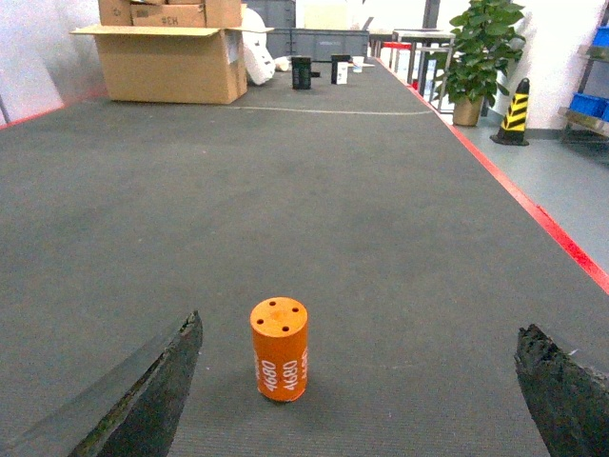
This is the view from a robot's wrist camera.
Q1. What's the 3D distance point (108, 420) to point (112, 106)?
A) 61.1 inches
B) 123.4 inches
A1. A) 61.1 inches

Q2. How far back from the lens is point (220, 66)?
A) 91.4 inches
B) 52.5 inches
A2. B) 52.5 inches

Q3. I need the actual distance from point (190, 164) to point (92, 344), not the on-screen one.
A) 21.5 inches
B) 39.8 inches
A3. A) 21.5 inches

